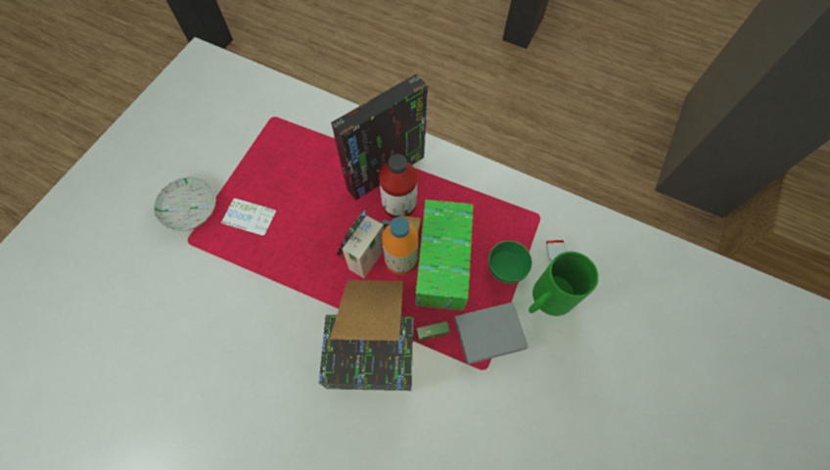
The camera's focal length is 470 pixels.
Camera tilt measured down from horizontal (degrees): 66
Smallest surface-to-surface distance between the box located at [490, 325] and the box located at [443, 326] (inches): 0.6
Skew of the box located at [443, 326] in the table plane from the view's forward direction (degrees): 76
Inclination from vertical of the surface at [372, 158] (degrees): 0
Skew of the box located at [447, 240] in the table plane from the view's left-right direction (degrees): 84
